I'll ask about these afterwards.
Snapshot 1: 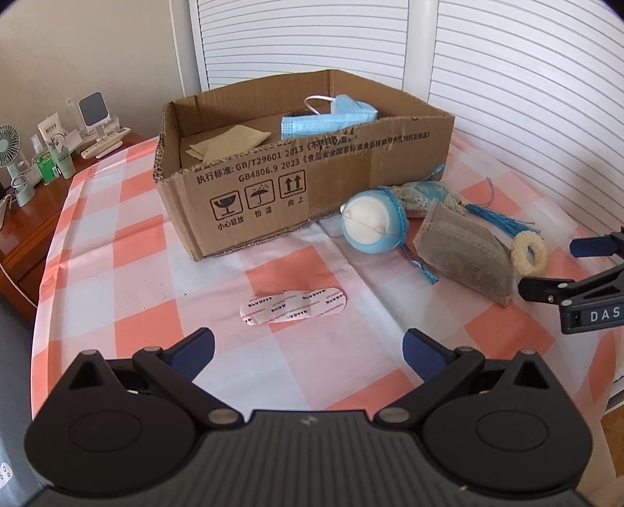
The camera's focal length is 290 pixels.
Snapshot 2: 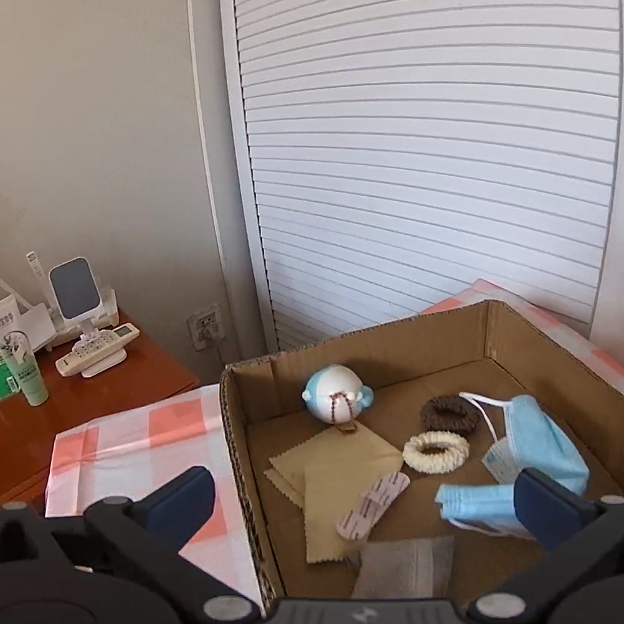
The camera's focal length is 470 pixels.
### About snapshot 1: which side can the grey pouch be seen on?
right

